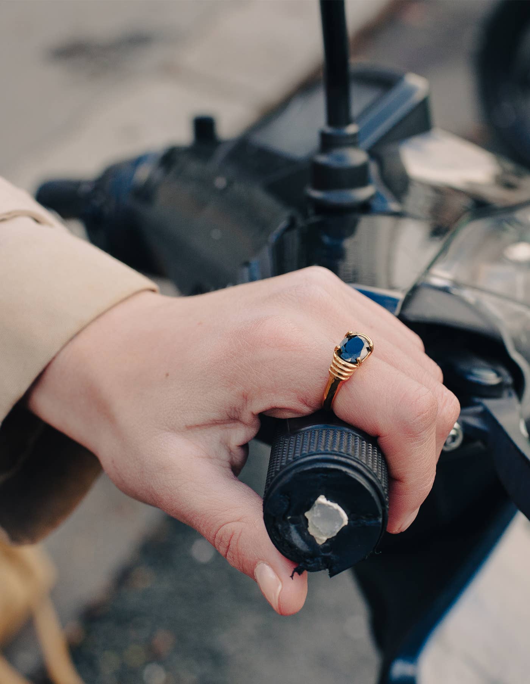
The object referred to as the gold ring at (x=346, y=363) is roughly 23 mm long.
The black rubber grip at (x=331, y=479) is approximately 33 mm in width.
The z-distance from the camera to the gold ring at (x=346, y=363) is 265 mm.
